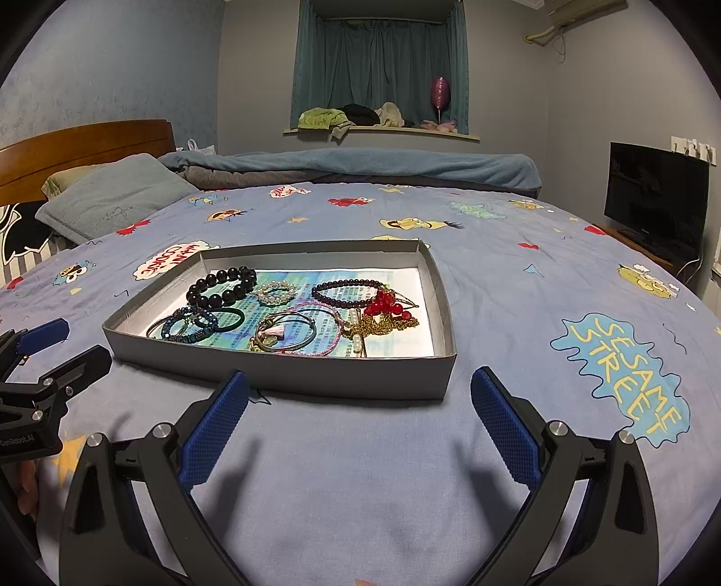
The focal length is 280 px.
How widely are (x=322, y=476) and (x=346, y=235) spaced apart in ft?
1.30

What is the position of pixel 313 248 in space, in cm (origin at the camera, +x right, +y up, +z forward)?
(-5.1, 5.5, 32.0)

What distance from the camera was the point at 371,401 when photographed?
0.510 ft

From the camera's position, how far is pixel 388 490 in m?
0.10

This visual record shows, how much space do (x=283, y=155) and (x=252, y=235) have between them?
80.9 cm

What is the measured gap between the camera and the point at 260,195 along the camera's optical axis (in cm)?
86.5

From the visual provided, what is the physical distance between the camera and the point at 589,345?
17.5 cm

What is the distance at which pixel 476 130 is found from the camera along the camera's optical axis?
1.85 meters

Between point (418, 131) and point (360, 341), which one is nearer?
point (360, 341)

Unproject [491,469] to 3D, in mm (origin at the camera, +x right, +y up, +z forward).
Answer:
(66, -86, 105)

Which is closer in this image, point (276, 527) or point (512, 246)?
point (276, 527)

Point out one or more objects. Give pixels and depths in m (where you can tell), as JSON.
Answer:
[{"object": "wooden headboard", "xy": [85, 150]}, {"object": "pink balloon", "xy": [440, 92], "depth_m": 2.049}]

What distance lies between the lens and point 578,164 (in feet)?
4.34

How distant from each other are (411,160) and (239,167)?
0.76m

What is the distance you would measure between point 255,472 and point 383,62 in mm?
3165

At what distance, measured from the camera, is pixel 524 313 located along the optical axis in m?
0.23

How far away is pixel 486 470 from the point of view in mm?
105

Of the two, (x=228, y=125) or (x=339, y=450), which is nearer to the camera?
(x=339, y=450)
